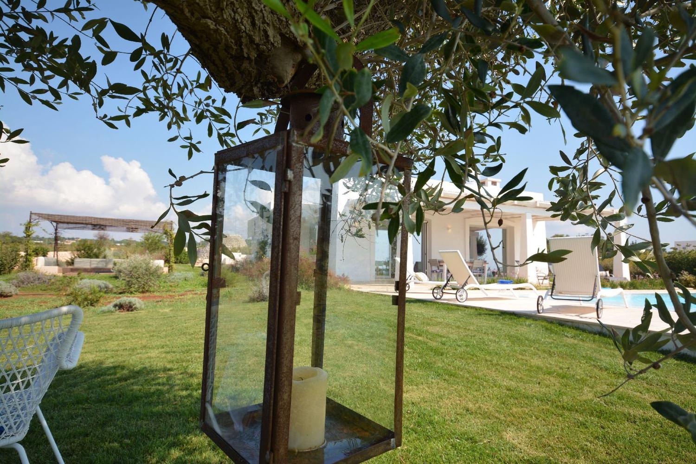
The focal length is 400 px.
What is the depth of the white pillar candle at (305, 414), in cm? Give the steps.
Opposite edges: (309, 366), (306, 451)
True span ≈ 21.3 cm
Apparent span = √((309 − 306)² + (451 − 366)²) = 85 px
Distance from the camera = focal length × true span / apparent span = 400 × 21.3 / 85 = 100.2 cm
